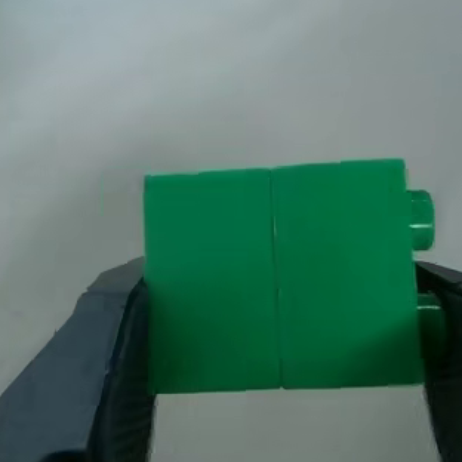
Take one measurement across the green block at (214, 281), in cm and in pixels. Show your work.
Physical size ≈ 1.9 cm
Endpoints: (146, 285), (273, 278)
Size in the image = sqrt((273 - 146)^2 + (285 - 278)^2) = 127 px
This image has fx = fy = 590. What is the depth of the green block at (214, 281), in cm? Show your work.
Depth = focal length * physical size / size in the image = 590 * 1.9 / 127 = 8.8 cm
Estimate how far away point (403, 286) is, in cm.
8.3
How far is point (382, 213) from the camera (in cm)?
8.6
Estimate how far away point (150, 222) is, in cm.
8.7
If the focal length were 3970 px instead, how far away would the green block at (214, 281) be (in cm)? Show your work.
Depth = focal length * physical size / size in the image = 3970 * 1.9 / 127 = 59.4 cm
